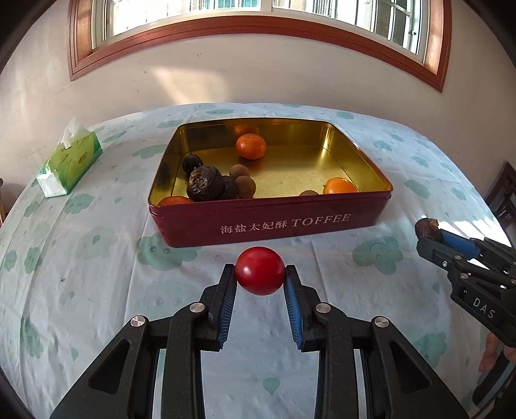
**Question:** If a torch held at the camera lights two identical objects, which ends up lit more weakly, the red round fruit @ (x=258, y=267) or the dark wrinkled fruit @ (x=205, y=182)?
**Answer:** The dark wrinkled fruit

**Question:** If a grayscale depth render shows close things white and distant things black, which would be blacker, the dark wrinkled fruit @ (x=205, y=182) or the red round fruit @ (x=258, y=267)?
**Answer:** The dark wrinkled fruit

